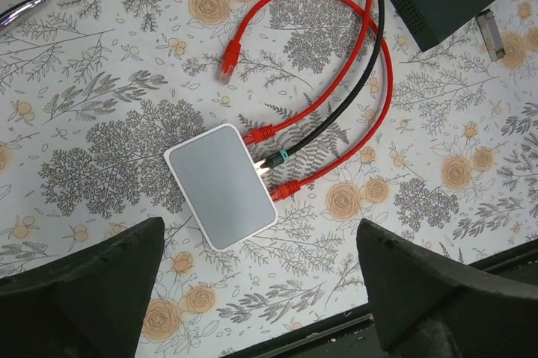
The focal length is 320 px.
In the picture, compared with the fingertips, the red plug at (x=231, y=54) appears higher.
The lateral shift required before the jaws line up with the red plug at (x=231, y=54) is 3 cm left.
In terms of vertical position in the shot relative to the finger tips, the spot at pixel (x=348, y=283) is further down.
